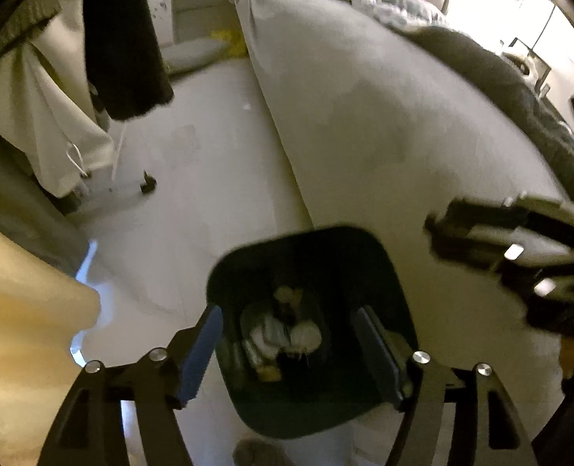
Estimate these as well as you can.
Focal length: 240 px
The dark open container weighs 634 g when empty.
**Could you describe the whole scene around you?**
I'm looking down at a dark open container with a few small pale items inside, standing on a light floor beside a large pale fabric-covered surface. Dark gripper fingers reach in from the bottom of the view, and another dark mechanical part is blurred at the right. Some fabric hangs at the upper left, and there is a tan surface at the lower left.

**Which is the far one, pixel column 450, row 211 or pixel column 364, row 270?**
pixel column 364, row 270

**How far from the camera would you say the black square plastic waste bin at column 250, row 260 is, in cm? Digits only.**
25.3

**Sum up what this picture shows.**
A robot gripper is positioned over a dark open bin holding a few small items, next to a large piece of pale fabric-covered furniture.

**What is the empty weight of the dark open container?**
The dark open container weighs 634 g when empty.

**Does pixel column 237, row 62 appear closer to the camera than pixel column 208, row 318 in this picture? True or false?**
False.

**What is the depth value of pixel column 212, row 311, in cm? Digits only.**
10.5

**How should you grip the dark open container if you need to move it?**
I should pinch its rim firmly and keep it upright so that nothing inside spills out.

